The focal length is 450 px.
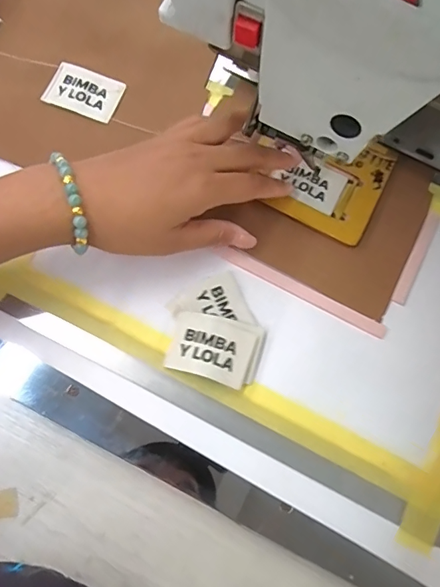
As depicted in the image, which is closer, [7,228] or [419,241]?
[7,228]

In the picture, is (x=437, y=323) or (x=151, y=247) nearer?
(x=151, y=247)

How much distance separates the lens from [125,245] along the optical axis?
28.7 cm

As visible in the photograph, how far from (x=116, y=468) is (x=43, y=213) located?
177 millimetres

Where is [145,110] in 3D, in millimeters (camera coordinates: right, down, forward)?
(-61, -152, 370)

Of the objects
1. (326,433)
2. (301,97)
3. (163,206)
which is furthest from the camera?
(326,433)

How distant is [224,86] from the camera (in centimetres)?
38.2

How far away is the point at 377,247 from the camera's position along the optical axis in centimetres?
34.7

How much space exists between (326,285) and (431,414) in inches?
4.54

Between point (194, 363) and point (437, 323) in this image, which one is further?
point (437, 323)

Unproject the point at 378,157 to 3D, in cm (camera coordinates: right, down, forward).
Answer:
(12.9, -11.0, 36.4)

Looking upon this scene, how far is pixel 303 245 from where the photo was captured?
0.344 metres

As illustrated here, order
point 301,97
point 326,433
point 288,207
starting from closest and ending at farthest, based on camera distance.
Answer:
1. point 301,97
2. point 326,433
3. point 288,207

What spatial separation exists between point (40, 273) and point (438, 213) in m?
0.312

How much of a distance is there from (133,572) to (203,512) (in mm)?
56

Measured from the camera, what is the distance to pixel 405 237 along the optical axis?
0.350 meters

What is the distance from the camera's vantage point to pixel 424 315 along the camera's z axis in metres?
0.333

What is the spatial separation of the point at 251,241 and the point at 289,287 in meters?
0.044

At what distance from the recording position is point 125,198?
26.9 centimetres

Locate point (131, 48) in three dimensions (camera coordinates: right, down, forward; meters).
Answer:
(-0.073, -0.203, 0.371)

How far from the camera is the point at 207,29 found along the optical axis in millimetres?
235

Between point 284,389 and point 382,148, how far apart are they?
0.210 metres

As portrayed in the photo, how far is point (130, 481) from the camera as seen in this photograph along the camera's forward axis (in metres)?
0.305
